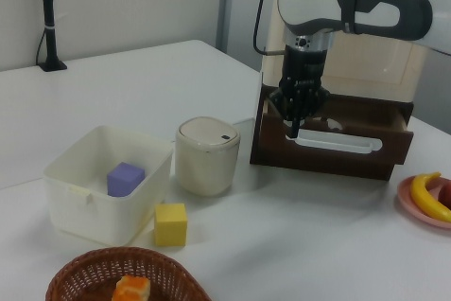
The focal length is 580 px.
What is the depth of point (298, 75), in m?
1.007
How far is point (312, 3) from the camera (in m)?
0.809
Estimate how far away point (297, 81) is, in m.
1.033
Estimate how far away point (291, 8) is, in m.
0.835
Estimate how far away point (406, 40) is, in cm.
73.3
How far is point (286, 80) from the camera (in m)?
1.026
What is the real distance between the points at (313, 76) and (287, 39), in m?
0.078
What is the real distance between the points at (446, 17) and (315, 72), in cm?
32.9
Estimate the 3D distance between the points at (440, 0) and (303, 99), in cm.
38.7
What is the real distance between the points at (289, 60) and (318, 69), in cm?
5.2
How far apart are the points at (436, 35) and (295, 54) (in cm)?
31.8
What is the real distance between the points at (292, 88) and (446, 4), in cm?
37.5
